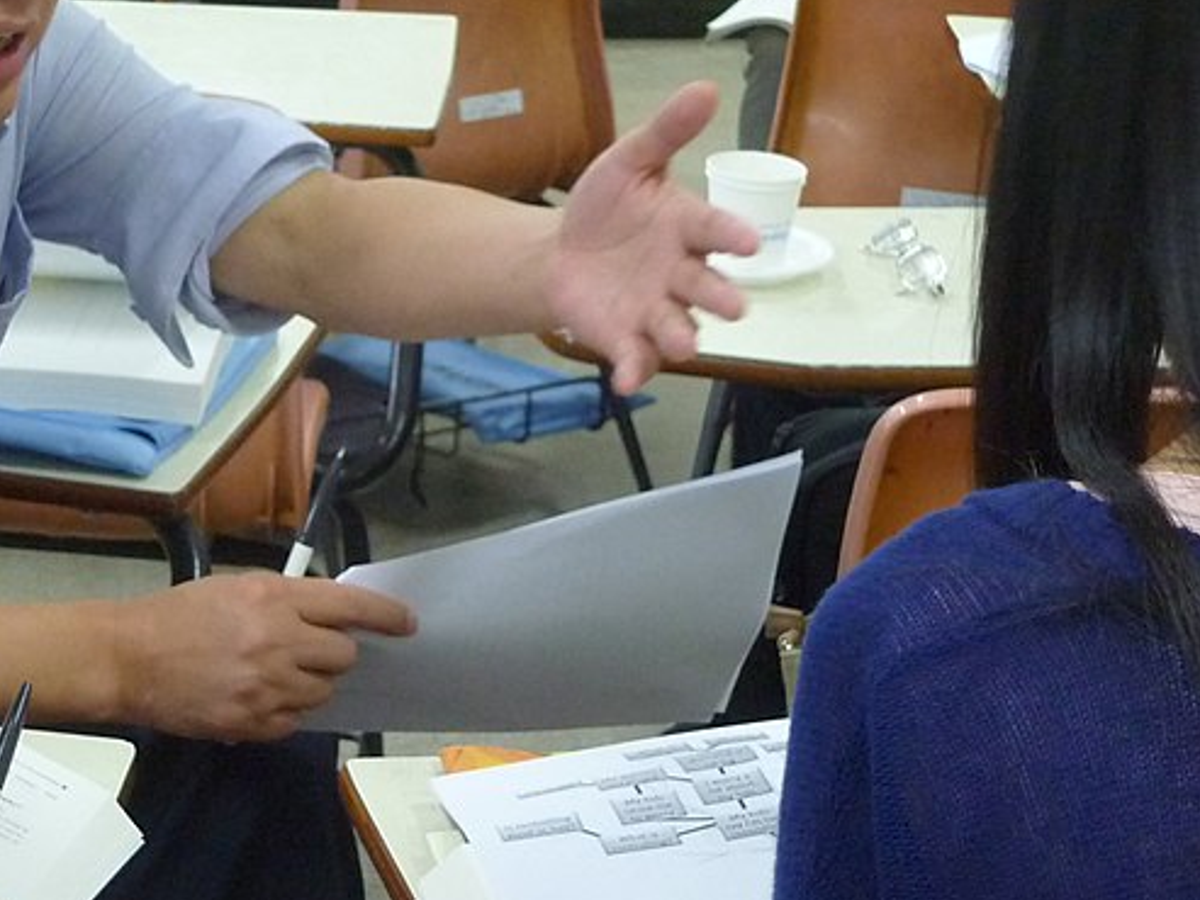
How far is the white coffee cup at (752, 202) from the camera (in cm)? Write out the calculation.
Edge pixels: (760, 151), (760, 254)
Real size ≈ 9.8 cm
Size in the image = 254 − 151 = 103 px
Focal length ≈ 2650 px
Distance from the camera = focal length × real size / size in the image = 2650 × 9.8 / 103 = 252.1 cm
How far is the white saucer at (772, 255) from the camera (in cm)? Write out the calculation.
Edge pixels: (729, 279), (830, 241)
Real size ≈ 10.4 cm
Size in the image = √((830 − 729)² + (279 − 241)²) = 108 px
Distance from the camera = focal length × real size / size in the image = 2650 × 10.4 / 108 = 255.2 cm
